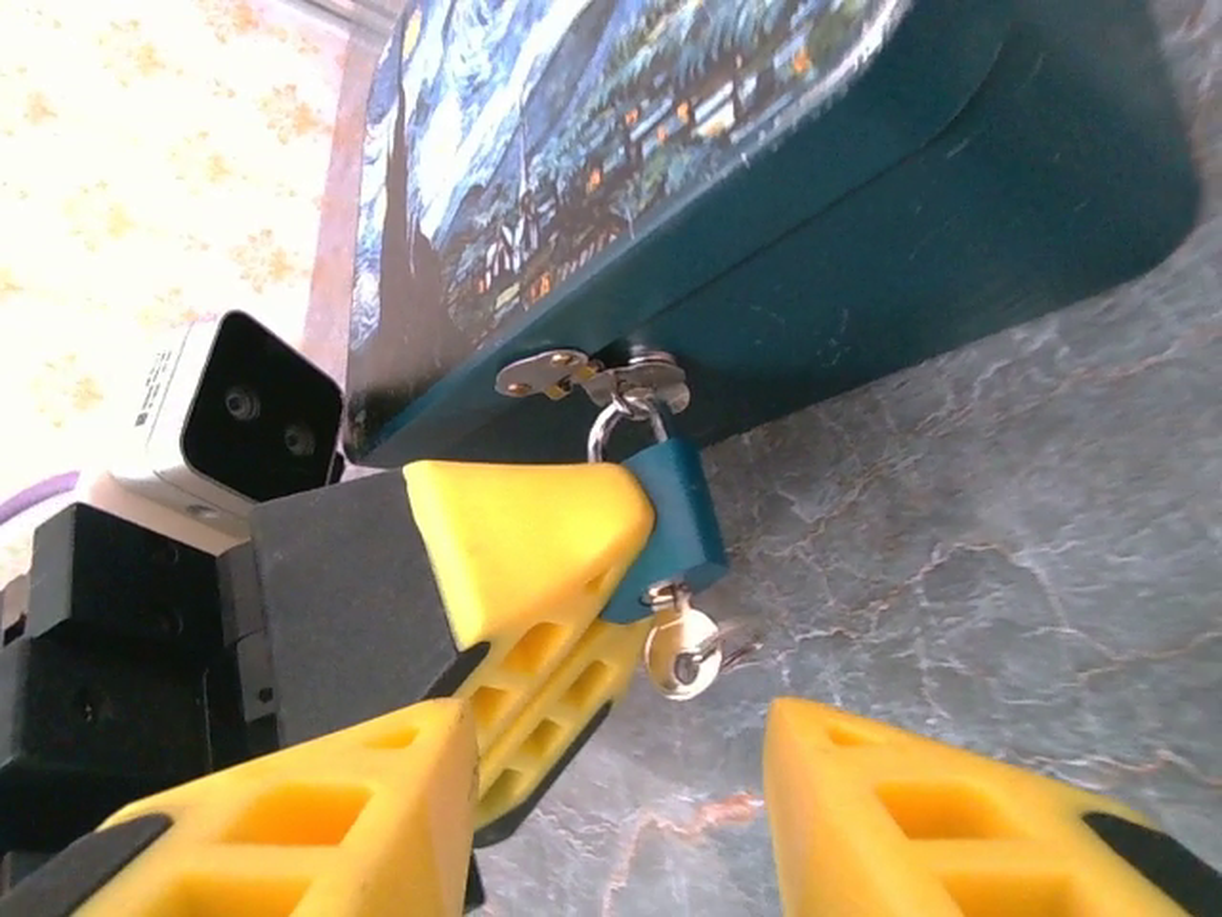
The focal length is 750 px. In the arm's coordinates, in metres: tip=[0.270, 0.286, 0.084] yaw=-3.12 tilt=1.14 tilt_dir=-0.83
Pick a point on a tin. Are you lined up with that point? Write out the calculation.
Tin: at (802, 211)
Where the gripper would land if it went straight down: (943, 716)
Offset right in the picture ~ 0.029 m, after correcting for the viewing angle (in raw pixels, the point is left of the landing spot)
Offset up in the picture ~ 0.062 m
Picture right, in the arm's axes = (cos(yaw), sin(yaw)) = (cos(-3.12), sin(-3.12)) = (-1.000, -0.022)
Picture up, in the arm's axes = (-sin(yaw), cos(yaw)) = (0.022, -1.000)
Move = offset right * picture right + offset up * picture up = 0.029 * (-1.000, -0.022) + 0.062 * (0.022, -1.000) = (-0.028, -0.063) m
Goal = tip + move = (0.270, 0.286) + (-0.028, -0.063) = (0.242, 0.223) m
Length of the move = sqrt((-0.028)**2 + (-0.063)**2) = 0.069 m
Lined up (within 0.02 m)? 0.069 >= 0.02, so no
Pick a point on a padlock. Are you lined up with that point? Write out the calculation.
Padlock: at (671, 512)
Where the gripper would land if it went straight down: (943, 716)
Offset right in the picture ~ -0.015 m
Offset up in the picture ~ 0.033 m
Picture right, in the arm's axes = (cos(yaw), sin(yaw)) = (cos(-3.12), sin(-3.12)) = (-1.000, -0.022)
Picture up, in the arm's axes = (-sin(yaw), cos(yaw)) = (0.022, -1.000)
Move = offset right * picture right + offset up * picture up = -0.015 * (-1.000, -0.022) + 0.033 * (0.022, -1.000) = (0.016, -0.033) m
Goal = tip + move = (0.270, 0.286) + (0.016, -0.033) = (0.286, 0.253) m
Length of the move = sqrt(0.016**2 + (-0.033)**2) = 0.037 m
Lined up (within 0.02 m)? 0.037 >= 0.02, so no
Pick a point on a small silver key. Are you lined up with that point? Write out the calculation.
Small silver key: at (680, 650)
Where the gripper would land if it went straight down: (943, 716)
Offset right in the picture ~ -0.020 m
Offset up in the picture ~ 0.011 m
Picture right, in the arm's axes = (cos(yaw), sin(yaw)) = (cos(-3.12), sin(-3.12)) = (-1.000, -0.022)
Picture up, in the arm's axes = (-sin(yaw), cos(yaw)) = (0.022, -1.000)
Move = offset right * picture right + offset up * picture up = -0.020 * (-1.000, -0.022) + 0.011 * (0.022, -1.000) = (0.020, -0.011) m
Goal = tip + move = (0.270, 0.286) + (0.020, -0.011) = (0.290, 0.275) m
Length of the move = sqrt(0.020**2 + (-0.011)**2) = 0.023 m
Lined up (within 0.02 m)? 0.023 >= 0.02, so no
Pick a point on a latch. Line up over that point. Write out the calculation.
Latch: at (550, 373)
Where the gripper would land if it went straight down: (943, 716)
Offset right in the picture ~ -0.025 m
Offset up in the picture ~ 0.058 m
Picture right, in the arm's axes = (cos(yaw), sin(yaw)) = (cos(-3.12), sin(-3.12)) = (-1.000, -0.022)
Picture up, in the arm's axes = (-sin(yaw), cos(yaw)) = (0.022, -1.000)
Move = offset right * picture right + offset up * picture up = -0.025 * (-1.000, -0.022) + 0.058 * (0.022, -1.000) = (0.026, -0.057) m
Goal = tip + move = (0.270, 0.286) + (0.026, -0.057) = (0.296, 0.229) m
Length of the move = sqrt(0.026**2 + (-0.057)**2) = 0.063 m
Already lined up (within 0.02 m)? 0.063 >= 0.02, so no
